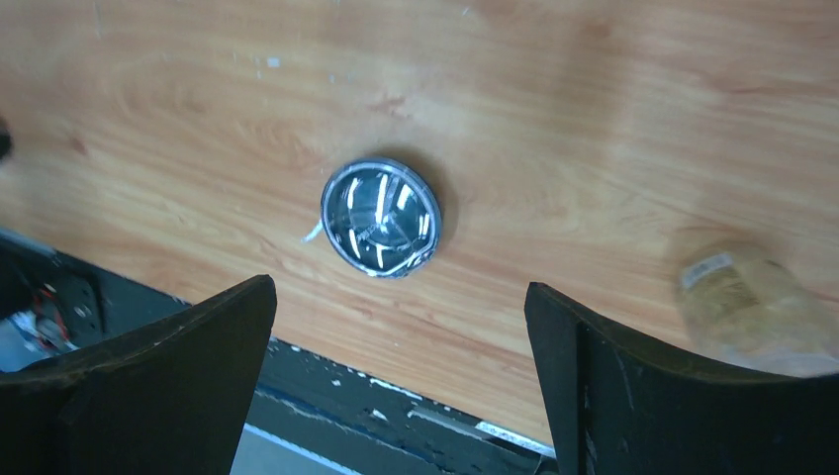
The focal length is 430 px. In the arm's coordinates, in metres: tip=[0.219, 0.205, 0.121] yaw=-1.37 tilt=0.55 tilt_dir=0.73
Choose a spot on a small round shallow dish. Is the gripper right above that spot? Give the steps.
Small round shallow dish: at (380, 208)
Going straight down, the gripper lands at: (463, 193)
Error right in the picture ≈ -0.046 m
Error up in the picture ≈ -0.008 m
Picture right, in the arm's axes = (cos(yaw), sin(yaw)) = (cos(-1.37), sin(-1.37)) = (0.199, -0.980)
Picture up, in the arm's axes = (-sin(yaw), cos(yaw)) = (0.980, 0.199)
Move = error right · picture right + error up · picture up = -0.046 · (0.199, -0.980) + (-0.008) · (0.980, 0.199) = (-0.017, 0.043) m
Goal = tip + move = (0.219, 0.205) + (-0.017, 0.043) = (0.202, 0.248) m
Distance to move = √((-0.017)² + 0.043²) = 0.046 m
Lined up (within 0.02 m)? 0.046 ≥ 0.02, so no
